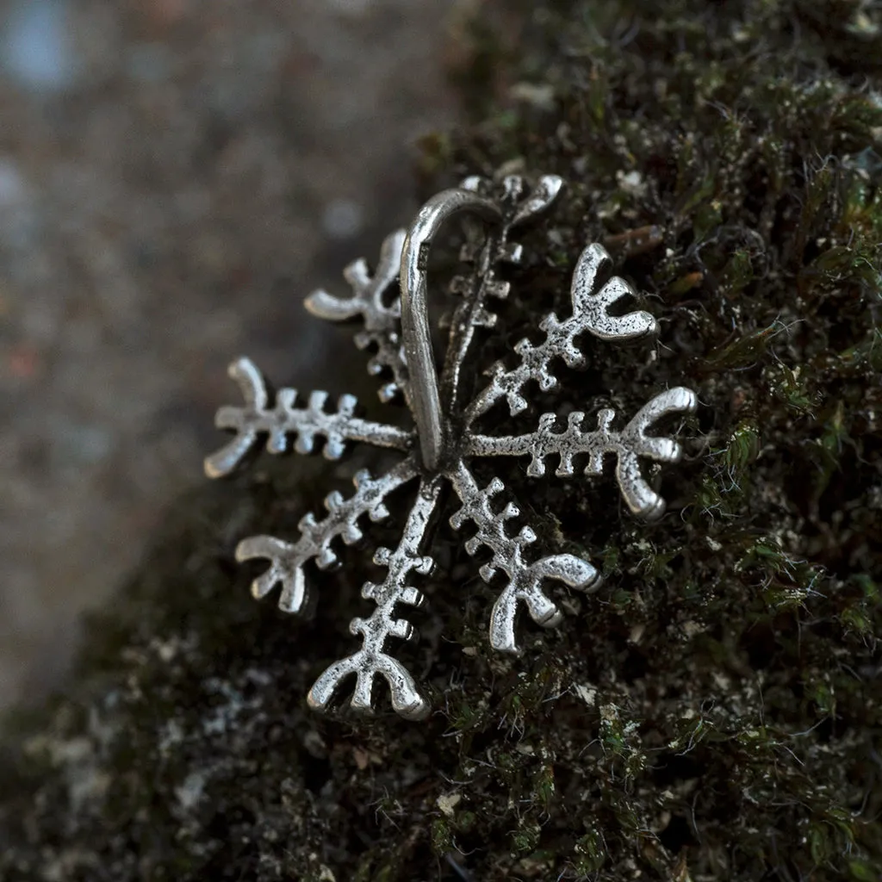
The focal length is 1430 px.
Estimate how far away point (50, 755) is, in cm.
9.2
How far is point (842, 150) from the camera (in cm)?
8.4
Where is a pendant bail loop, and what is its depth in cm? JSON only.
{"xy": [419, 313], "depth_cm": 7.8}
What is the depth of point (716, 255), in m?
0.082
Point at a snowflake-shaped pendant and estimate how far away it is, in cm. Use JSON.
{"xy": [444, 431], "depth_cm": 8.1}
